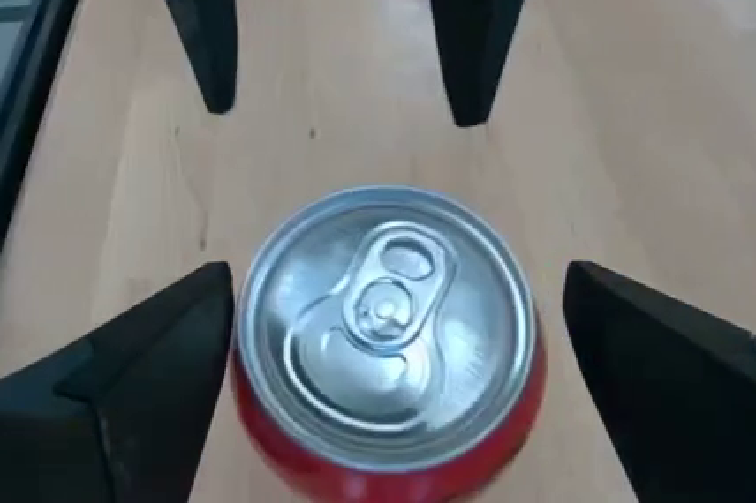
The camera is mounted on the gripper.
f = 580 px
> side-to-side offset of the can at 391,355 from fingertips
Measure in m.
left 0.003 metres
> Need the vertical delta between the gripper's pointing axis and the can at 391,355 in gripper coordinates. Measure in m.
down 0.006 metres
